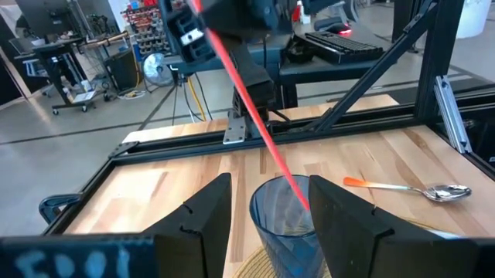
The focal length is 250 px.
1. To start with the leftmost of the two items in the image, which should the arm pick up, the metal spoon at (441, 193) or the blue cup at (281, 216)?
the blue cup
2. When painting this scene from back to front, would the red straw at (217, 45) be painted before the blue cup at (281, 216)?
no
3. If I drag the red straw at (217, 45) straight toward the metal spoon at (441, 193), which way does it move in the image, right or left?
right
4. If the gripper traveled in a straight line from the camera to each object, which trip would be shorter, the red straw at (217, 45) or the blue cup at (281, 216)?
the red straw
